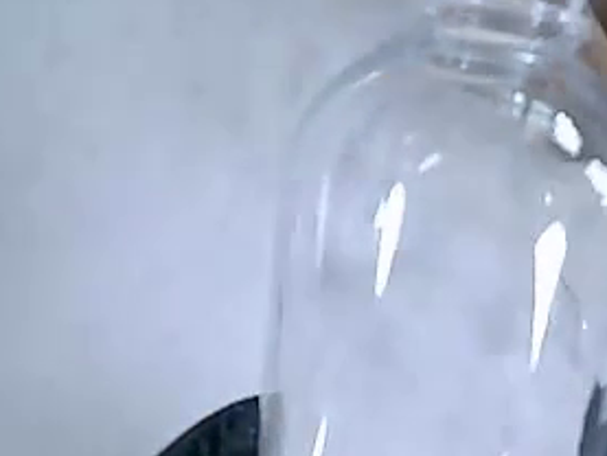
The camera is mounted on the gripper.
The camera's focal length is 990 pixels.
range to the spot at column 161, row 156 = 0.243 m.
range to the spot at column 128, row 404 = 0.246 m.
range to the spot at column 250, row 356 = 0.245 m.
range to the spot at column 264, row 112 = 0.242 m.
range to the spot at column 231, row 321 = 0.244 m.
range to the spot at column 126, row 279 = 0.245 m.
